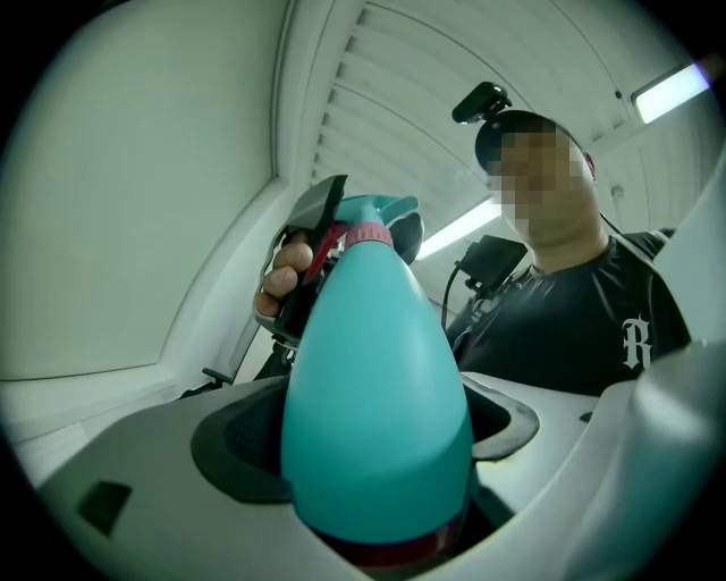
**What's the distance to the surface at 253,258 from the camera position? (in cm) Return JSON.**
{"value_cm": 179}

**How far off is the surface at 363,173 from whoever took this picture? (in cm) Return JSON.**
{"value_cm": 169}

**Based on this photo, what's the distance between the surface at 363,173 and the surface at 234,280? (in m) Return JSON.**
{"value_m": 1.84}

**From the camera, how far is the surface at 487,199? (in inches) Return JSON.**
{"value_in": 43}

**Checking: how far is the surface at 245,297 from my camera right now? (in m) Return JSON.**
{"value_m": 2.06}

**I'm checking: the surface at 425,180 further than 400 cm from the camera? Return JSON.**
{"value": false}

